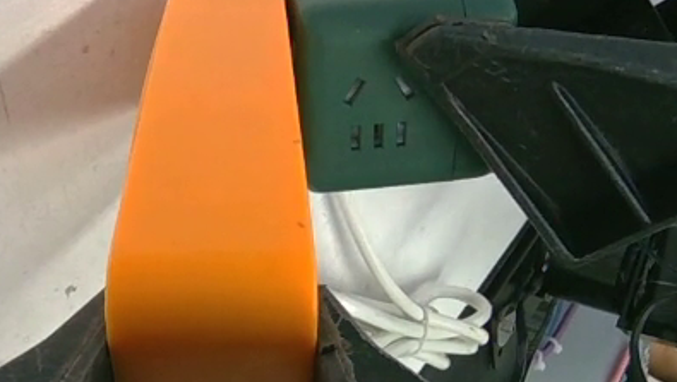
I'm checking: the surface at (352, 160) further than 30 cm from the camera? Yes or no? No
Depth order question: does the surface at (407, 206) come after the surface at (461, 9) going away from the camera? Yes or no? Yes
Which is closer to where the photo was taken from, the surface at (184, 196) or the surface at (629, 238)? surface at (184, 196)
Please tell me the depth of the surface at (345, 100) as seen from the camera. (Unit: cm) 20
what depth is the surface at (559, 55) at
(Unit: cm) 19
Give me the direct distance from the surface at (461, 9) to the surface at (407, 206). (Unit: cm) 21
